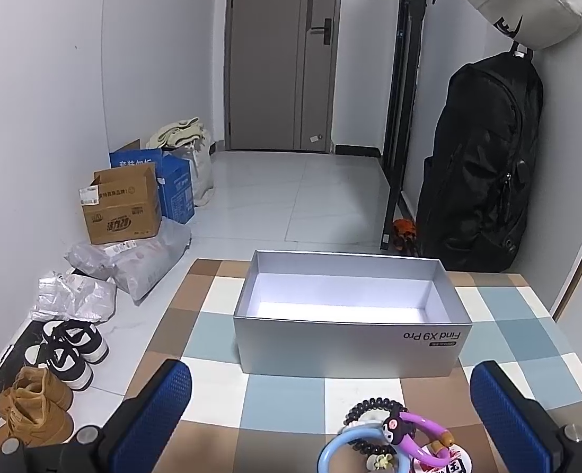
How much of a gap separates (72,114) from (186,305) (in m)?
1.03

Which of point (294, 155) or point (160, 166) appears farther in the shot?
point (294, 155)

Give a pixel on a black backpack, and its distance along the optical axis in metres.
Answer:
(484, 172), 0.463 metres

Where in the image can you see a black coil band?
[371, 404]

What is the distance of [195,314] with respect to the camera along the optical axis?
318mm

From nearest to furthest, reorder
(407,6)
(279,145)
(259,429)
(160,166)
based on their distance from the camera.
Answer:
(259,429)
(160,166)
(407,6)
(279,145)

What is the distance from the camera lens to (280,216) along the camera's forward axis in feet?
4.97

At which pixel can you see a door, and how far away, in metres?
(285,34), 2.123 metres

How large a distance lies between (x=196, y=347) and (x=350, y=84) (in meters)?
2.40

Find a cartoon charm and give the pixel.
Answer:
(417, 429)

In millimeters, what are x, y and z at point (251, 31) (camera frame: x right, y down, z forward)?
(-342, -1570, 2134)

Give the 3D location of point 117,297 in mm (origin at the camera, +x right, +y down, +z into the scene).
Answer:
(-589, 188, 978)

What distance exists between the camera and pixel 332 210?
1.58 meters

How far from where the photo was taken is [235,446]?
0.19m

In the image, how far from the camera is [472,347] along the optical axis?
0.27 m

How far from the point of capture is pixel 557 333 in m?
0.27

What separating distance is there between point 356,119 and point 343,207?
110.3 centimetres

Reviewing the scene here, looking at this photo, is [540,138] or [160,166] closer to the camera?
[540,138]

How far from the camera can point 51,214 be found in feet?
2.86

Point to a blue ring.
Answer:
[330, 463]

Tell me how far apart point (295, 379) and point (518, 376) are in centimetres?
20.8

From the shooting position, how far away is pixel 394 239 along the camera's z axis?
1217mm
